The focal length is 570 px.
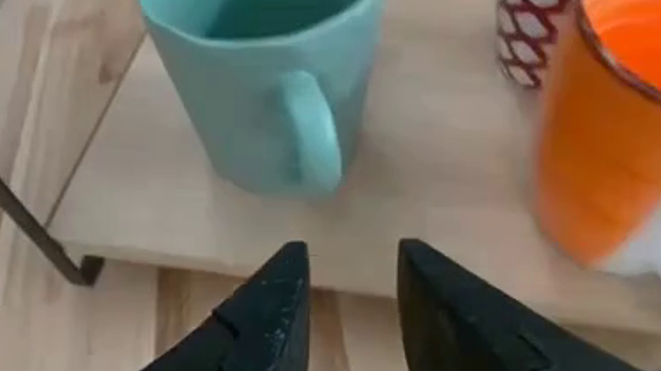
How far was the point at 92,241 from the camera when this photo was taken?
0.814ft

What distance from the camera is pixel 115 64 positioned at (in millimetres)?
379

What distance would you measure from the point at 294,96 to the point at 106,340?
0.533ft

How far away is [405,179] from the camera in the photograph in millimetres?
264

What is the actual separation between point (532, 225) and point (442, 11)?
145 mm

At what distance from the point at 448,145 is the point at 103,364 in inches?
7.50

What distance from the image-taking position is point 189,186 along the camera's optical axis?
10.38 inches

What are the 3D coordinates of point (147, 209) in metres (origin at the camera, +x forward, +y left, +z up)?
(0.257, 0.083, -0.011)

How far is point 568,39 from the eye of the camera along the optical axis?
0.17 metres

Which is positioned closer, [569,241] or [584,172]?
[584,172]

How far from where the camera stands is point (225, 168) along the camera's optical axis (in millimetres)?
252

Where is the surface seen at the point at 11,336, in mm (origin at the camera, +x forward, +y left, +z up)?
(270, 154, -73)

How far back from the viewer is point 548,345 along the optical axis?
6.8 centimetres

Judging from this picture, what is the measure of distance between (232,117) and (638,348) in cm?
20.6

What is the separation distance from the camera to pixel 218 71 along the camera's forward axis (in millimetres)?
185

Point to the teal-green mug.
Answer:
[260,37]

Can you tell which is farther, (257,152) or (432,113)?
(432,113)

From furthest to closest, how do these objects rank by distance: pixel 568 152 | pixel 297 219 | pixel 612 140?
pixel 297 219, pixel 568 152, pixel 612 140
